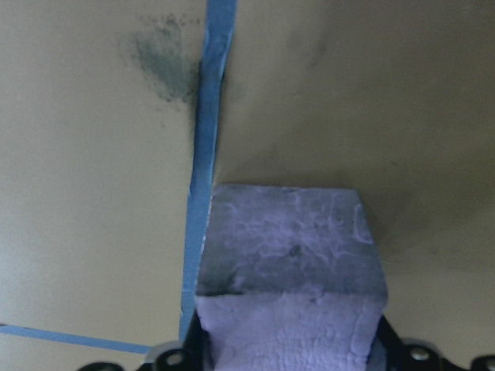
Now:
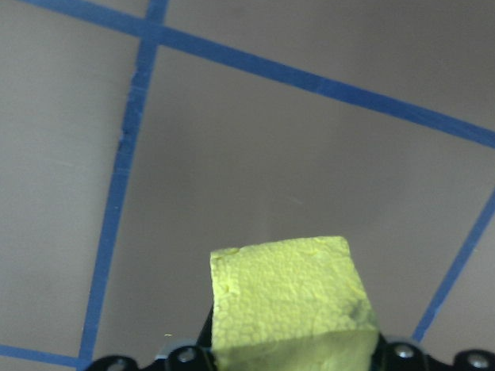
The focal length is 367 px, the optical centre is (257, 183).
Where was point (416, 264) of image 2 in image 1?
out of view
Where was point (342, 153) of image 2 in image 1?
out of view
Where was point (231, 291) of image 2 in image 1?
moved
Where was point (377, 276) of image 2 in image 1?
out of view
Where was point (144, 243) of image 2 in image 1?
out of view
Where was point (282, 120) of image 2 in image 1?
out of view
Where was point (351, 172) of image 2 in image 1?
out of view
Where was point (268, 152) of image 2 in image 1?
out of view
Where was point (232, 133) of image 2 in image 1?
out of view
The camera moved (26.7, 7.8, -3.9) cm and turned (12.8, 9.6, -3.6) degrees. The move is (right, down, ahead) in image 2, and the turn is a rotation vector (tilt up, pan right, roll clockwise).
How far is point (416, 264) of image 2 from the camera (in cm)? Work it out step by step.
In image 1: out of view, so can't triangulate
Depth by eye ≈ 26.0 cm
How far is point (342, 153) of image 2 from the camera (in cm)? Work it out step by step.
In image 1: out of view, so can't triangulate
Depth by eye ≈ 22.7 cm
